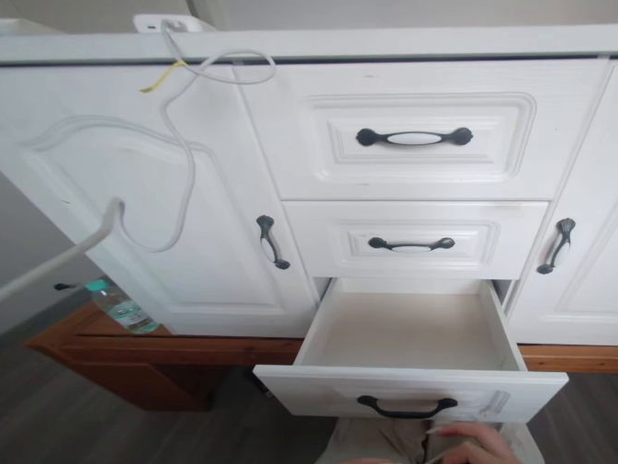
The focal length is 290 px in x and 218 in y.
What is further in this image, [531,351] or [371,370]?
[531,351]

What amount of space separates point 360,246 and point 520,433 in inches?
20.23

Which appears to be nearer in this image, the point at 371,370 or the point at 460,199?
the point at 371,370

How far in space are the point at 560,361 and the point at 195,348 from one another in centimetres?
93.5

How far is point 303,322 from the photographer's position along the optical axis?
26.76 inches

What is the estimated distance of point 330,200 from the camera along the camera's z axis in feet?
1.44

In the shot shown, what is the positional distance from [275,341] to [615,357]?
0.84 metres

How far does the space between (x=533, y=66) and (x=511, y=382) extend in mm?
484

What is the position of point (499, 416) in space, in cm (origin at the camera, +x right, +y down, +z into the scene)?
(28.0, 37.7, 33.8)

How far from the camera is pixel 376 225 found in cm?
44.4

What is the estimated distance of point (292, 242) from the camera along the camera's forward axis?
0.52 meters

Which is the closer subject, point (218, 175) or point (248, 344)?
point (218, 175)

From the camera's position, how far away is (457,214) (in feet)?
1.28

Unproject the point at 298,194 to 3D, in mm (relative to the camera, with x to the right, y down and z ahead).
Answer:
(-10, -71, 451)

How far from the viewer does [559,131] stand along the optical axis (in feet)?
0.92

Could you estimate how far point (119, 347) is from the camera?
96.1cm

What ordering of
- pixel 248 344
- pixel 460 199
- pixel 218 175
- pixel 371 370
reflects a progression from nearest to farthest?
pixel 371 370 < pixel 460 199 < pixel 218 175 < pixel 248 344

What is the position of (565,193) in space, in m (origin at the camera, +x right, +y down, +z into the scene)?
(0.347, -0.077, 0.319)

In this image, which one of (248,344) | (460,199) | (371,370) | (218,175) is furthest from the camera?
(248,344)

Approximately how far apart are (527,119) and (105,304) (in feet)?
3.31

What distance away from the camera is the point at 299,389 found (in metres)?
0.40

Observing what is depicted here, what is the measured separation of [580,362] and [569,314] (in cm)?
23.4

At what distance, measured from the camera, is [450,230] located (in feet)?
1.36
